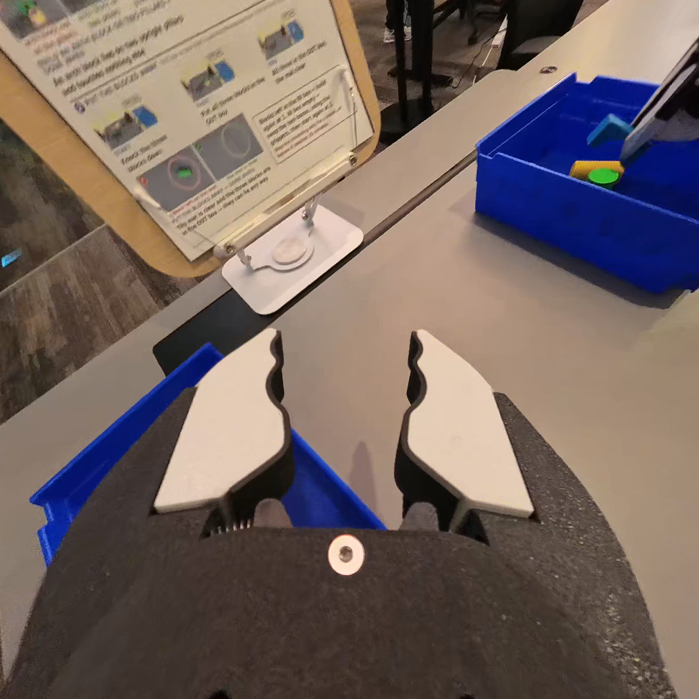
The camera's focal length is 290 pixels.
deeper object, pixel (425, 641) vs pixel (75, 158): pixel (75, 158)
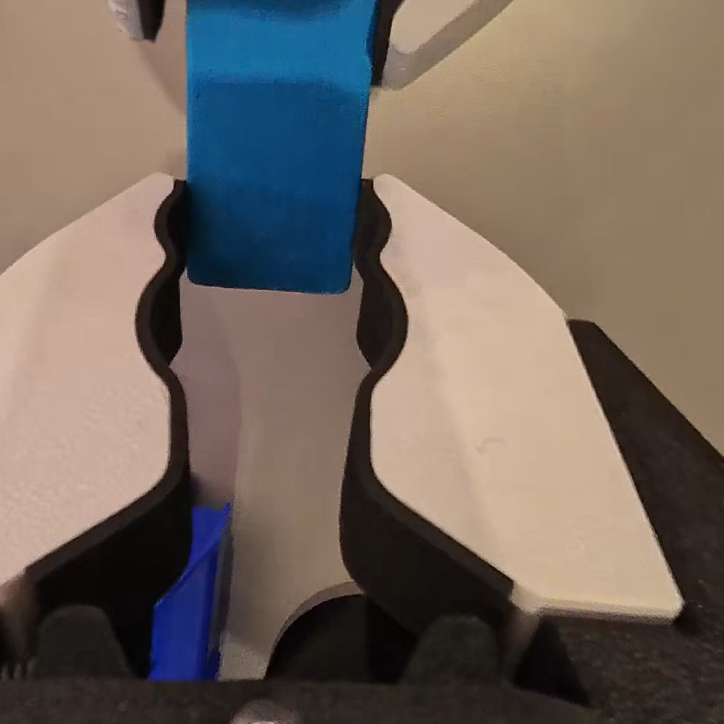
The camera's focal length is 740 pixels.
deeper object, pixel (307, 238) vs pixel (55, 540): pixel (307, 238)
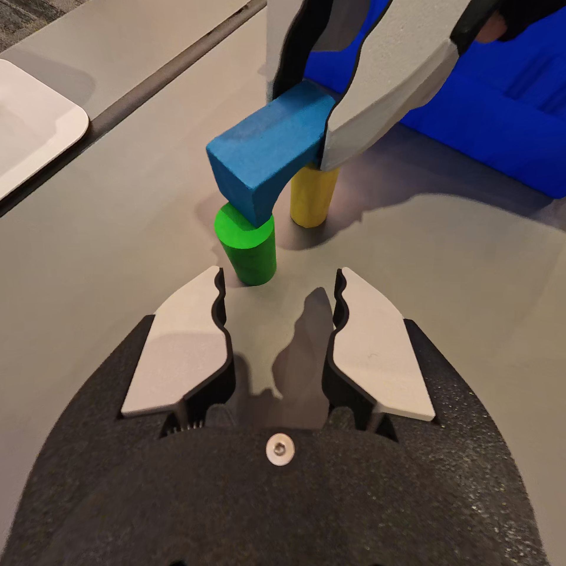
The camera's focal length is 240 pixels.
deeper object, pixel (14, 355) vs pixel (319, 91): pixel (14, 355)
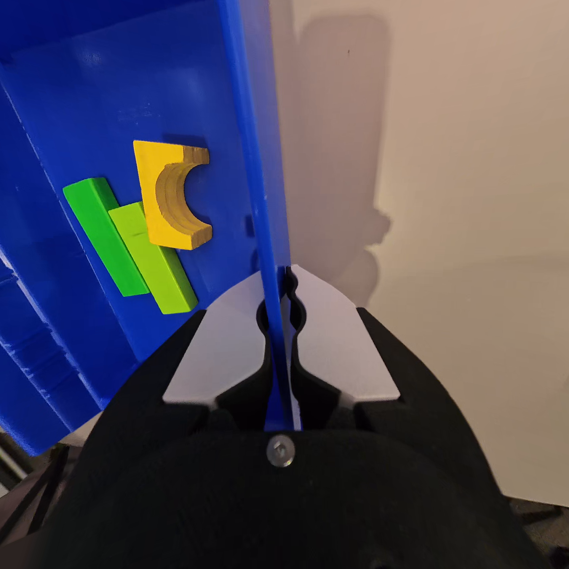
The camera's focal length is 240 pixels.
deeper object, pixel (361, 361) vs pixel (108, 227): pixel (108, 227)
